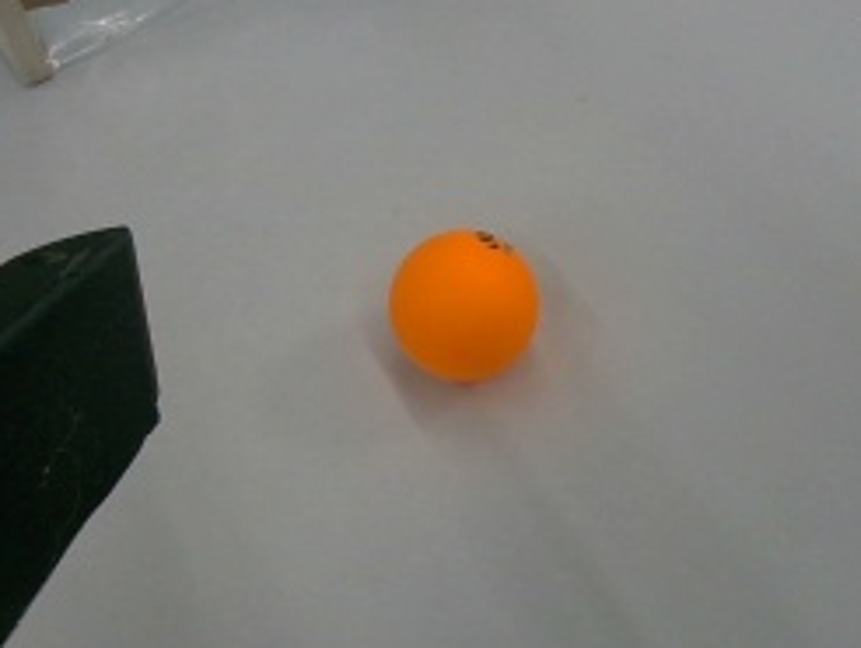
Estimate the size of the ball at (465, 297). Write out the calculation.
True size ≈ 4.0 cm
Edges: (465, 229), (465, 383)
Size in pixels = 383 - 229 = 154 px
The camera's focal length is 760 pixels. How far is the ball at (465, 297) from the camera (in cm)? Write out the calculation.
Distance = focal length * true size / size in pixels = 760 * 4.0 / 154 = 19.7 cm
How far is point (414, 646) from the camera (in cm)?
17.7
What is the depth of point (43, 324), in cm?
6.9
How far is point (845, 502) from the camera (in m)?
0.191
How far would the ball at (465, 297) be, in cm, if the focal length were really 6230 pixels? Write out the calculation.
Distance = focal length * true size / size in pixels = 6230 * 4.0 / 154 = 161.8 cm
